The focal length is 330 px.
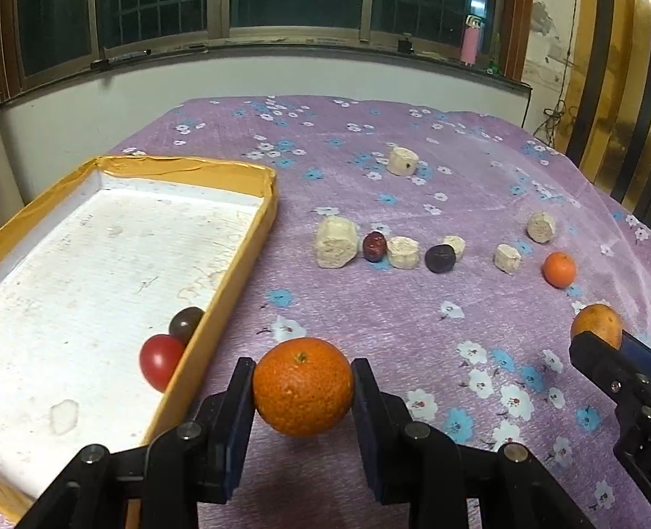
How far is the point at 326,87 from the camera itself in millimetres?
1208

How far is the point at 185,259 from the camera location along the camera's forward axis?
0.241 m

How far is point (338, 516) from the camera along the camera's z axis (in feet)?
0.389

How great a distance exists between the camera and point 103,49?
3.505 feet

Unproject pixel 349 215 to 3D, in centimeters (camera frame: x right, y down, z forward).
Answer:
(2.2, -4.4, 30.1)

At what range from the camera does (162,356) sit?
14.6 cm

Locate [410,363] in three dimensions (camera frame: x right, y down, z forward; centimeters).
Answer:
(5.1, 5.8, 18.8)

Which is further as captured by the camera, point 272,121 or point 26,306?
point 272,121

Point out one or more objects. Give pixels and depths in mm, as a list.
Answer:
- table (361, 174): 380 mm

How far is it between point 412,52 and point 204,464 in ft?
4.621

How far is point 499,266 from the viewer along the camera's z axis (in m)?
0.266

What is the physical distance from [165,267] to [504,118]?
1531mm

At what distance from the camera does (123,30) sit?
111.2 centimetres

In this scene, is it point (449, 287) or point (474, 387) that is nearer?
point (474, 387)

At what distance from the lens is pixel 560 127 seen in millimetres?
1197

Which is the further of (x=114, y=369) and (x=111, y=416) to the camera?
(x=114, y=369)

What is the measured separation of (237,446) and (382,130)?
54.8 centimetres

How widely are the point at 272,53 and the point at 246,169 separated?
1110 mm
